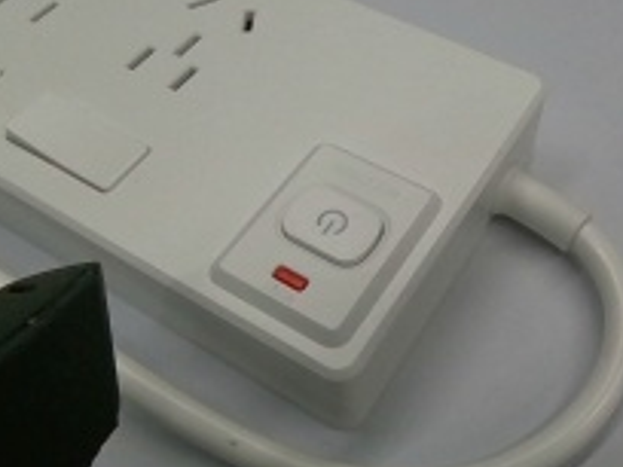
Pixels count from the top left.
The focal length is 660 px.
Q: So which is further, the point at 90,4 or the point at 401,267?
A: the point at 90,4
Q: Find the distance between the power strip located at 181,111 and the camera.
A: approximately 14.7 centimeters
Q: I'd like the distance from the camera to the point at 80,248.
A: approximately 13.9 centimeters
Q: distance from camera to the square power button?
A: approximately 12.3 centimeters
